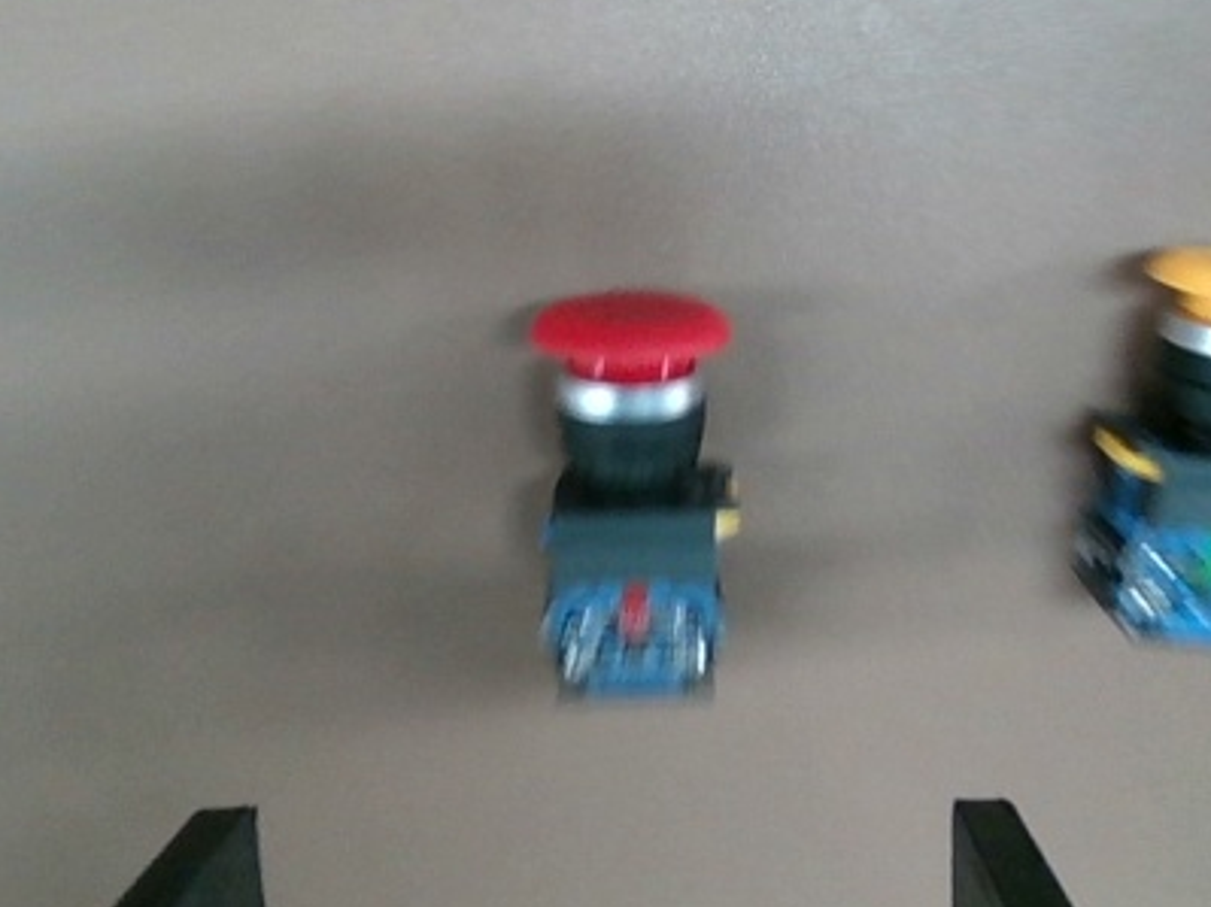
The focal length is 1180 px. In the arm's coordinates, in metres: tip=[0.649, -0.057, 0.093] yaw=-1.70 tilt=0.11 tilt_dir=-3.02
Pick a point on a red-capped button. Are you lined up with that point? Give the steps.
Red-capped button: at (626, 338)
Going straight down, the gripper lands at: (615, 617)
Offset right in the image: about 0.004 m
Offset up in the image: about 0.056 m
Image right, in the arm's axes = (cos(yaw), sin(yaw)) = (cos(-1.70), sin(-1.70)) = (-0.129, -0.992)
Image up, in the arm's axes = (-sin(yaw), cos(yaw)) = (0.992, -0.129)
Move = offset right * image right + offset up * image up = 0.004 * (-0.129, -0.992) + 0.056 * (0.992, -0.129) = (0.055, -0.011) m
Goal = tip + move = (0.649, -0.057) + (0.055, -0.011) = (0.704, -0.068) m
Length of the move = sqrt(0.055^2 + (-0.011)^2) = 0.056 m
Lined up (within 0.02 m)? 0.056 >= 0.02, so no
